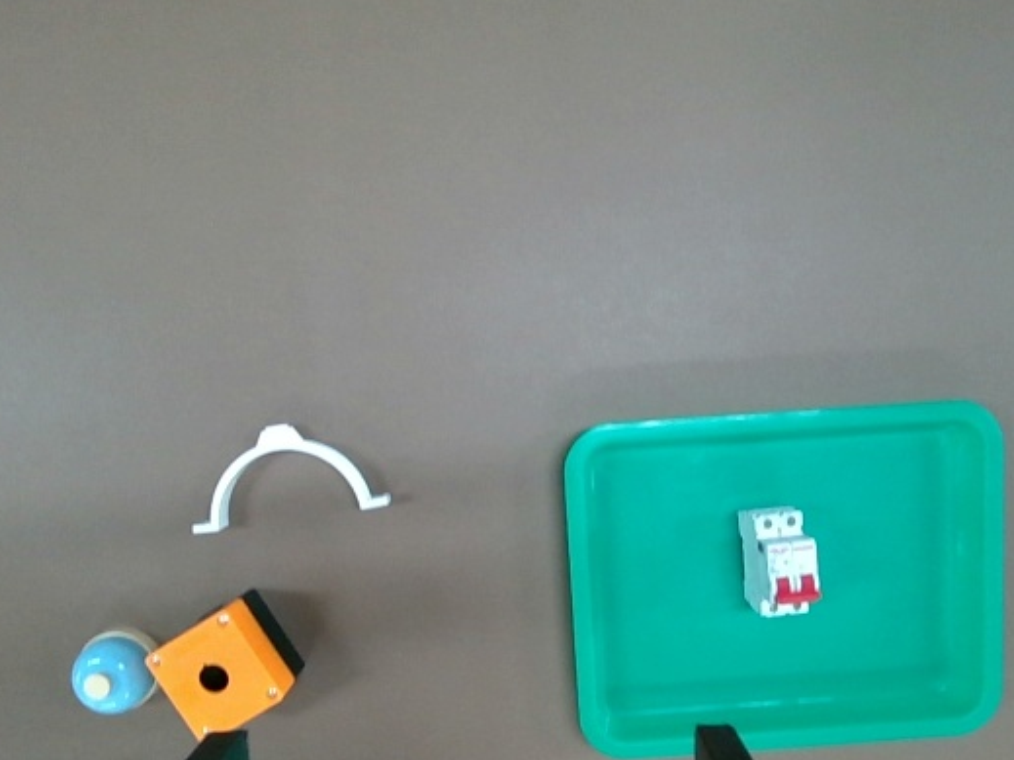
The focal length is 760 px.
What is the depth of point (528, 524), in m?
0.597
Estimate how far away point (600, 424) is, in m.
0.589
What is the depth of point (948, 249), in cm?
57.5
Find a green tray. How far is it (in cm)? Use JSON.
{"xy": [897, 483], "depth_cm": 59.4}
